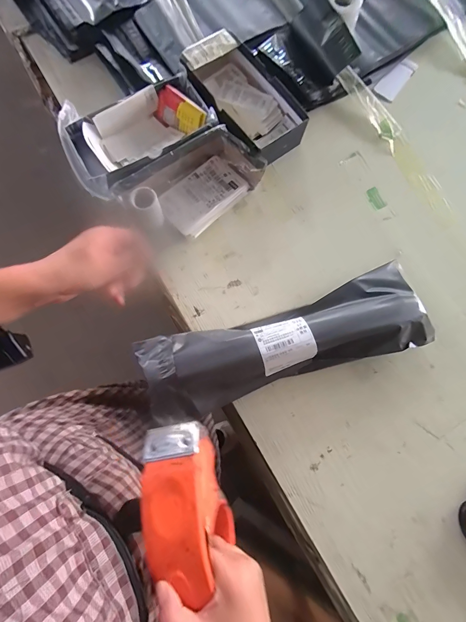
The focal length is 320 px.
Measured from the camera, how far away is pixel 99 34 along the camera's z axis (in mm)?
587

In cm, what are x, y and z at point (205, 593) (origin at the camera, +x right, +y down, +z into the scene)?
(-2.3, 23.4, 26.5)

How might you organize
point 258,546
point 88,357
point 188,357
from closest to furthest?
point 188,357 → point 88,357 → point 258,546

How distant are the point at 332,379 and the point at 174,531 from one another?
0.996ft

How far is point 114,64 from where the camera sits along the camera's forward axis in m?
0.569

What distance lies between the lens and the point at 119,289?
36.8cm

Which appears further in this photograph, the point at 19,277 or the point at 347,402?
the point at 347,402

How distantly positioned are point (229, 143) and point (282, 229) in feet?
0.545

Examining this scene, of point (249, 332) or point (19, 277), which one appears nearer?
point (19, 277)

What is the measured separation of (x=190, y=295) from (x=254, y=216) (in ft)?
0.573

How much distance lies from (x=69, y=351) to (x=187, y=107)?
773 millimetres

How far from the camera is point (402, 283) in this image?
482mm

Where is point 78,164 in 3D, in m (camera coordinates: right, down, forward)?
(-0.237, -0.224, 0.490)

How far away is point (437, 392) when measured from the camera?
0.483m

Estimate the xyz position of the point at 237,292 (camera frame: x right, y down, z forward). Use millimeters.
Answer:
(7, -29, 513)

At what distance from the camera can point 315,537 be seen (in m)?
0.437

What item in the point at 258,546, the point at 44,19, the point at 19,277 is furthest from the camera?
the point at 258,546

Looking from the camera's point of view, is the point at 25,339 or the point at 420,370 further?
the point at 420,370

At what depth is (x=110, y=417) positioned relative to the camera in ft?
1.697

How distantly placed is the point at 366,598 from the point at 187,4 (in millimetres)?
1018

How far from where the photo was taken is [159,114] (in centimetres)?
55.3

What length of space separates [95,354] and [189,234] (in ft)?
2.221

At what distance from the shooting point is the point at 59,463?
0.349 meters
